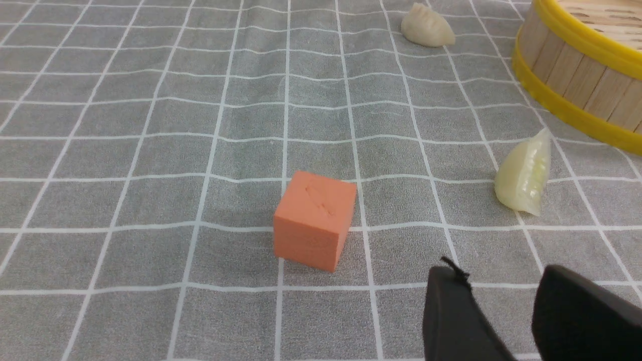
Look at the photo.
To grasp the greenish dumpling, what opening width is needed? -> 0.029 metres.
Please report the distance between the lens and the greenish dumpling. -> 0.275 metres.
